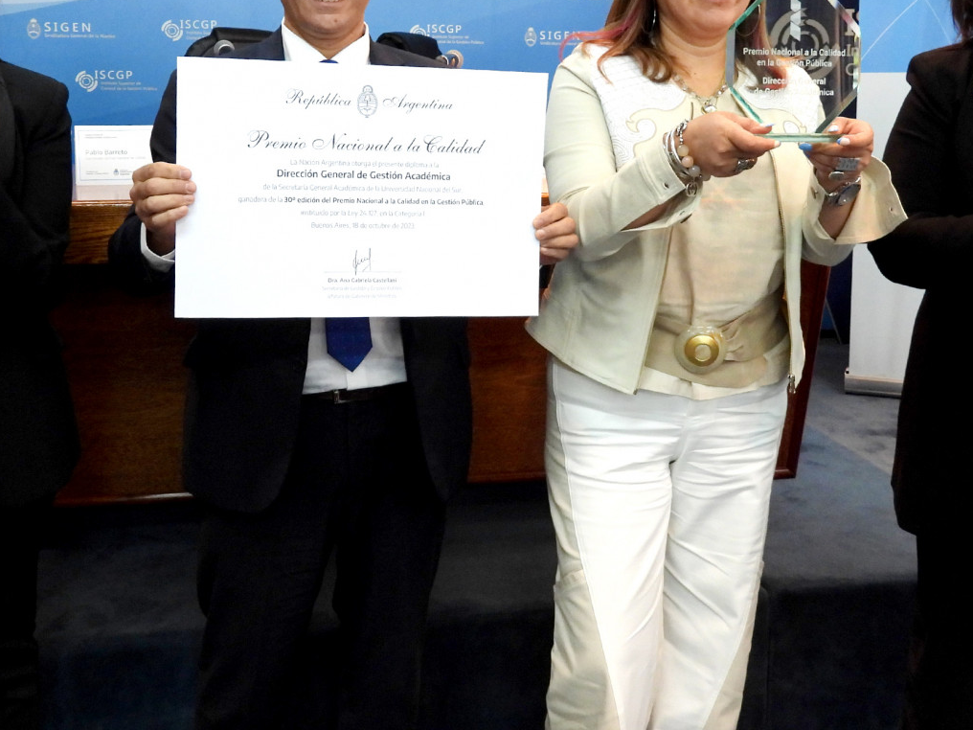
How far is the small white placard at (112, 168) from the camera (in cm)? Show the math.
Endpoints: (75, 159), (151, 159)
Actual size: about 17.1 cm
Apparent size = 151 - 75 = 76 px
Focal length: about 1090 px
Distance from the camera = focal length * actual size / apparent size = 1090 * 17.1 / 76 = 245.2 cm
